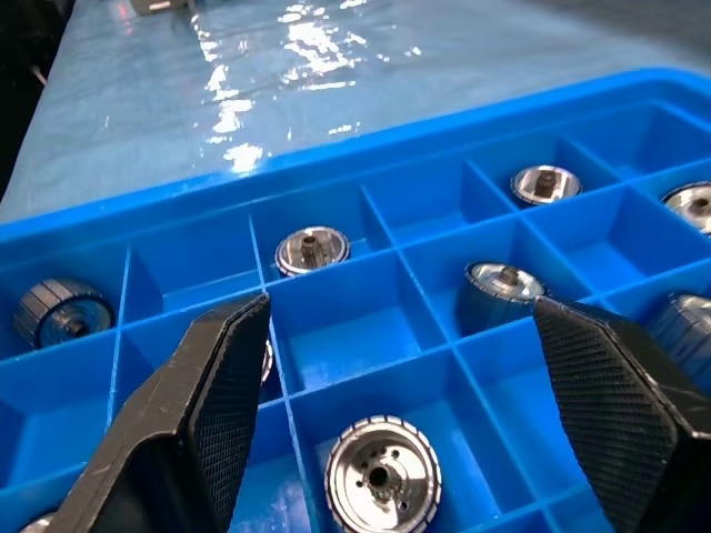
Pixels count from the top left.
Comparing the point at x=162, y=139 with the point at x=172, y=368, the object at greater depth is the point at x=162, y=139.
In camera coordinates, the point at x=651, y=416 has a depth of 6.3 cm.
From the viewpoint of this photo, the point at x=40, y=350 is 15.4 cm away.
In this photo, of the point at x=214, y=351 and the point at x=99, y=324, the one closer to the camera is the point at x=214, y=351.
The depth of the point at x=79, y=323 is 17.6 cm.
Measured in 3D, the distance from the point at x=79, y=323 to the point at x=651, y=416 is 19.1 cm.
